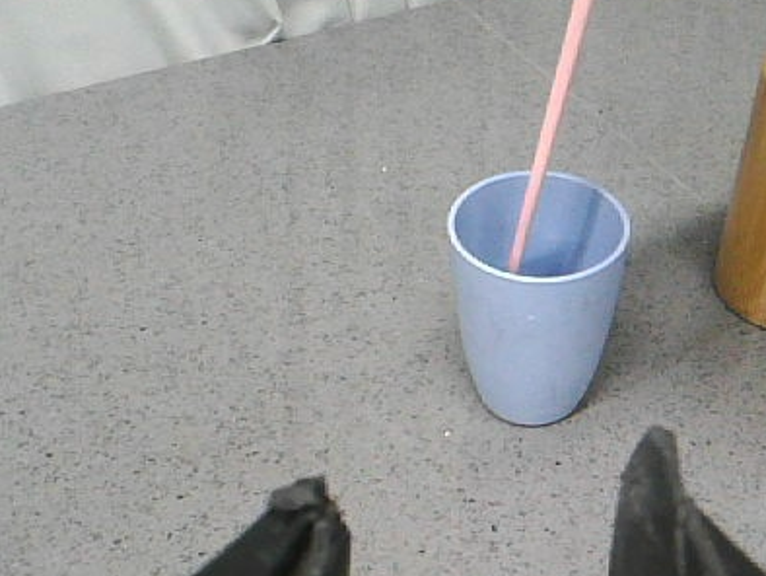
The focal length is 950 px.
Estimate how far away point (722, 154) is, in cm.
63.8
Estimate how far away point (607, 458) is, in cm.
44.9
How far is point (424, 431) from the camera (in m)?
0.462
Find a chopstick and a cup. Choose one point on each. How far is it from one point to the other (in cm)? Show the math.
Chopstick: pixel (562, 84), depth ≈ 35.1 cm
Cup: pixel (537, 308), depth ≈ 39.1 cm
Gap in the image plane ≈ 8.2 cm
Depth gap = 39.1 - 35.1 = 4.0 cm
Total distance = sqrt(gap in the image plane^2 + depth gap^2) = sqrt(8.2^2 + 4.0^2) = 9.1 cm
